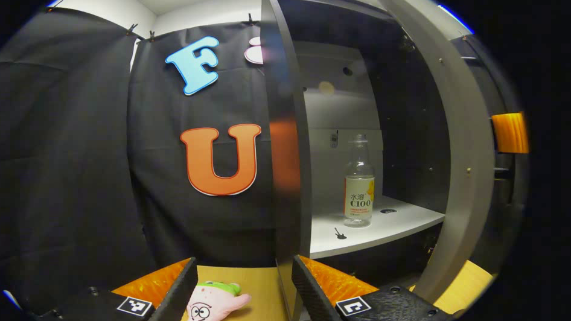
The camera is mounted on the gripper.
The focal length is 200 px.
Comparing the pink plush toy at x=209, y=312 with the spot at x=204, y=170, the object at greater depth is the spot at x=204, y=170.
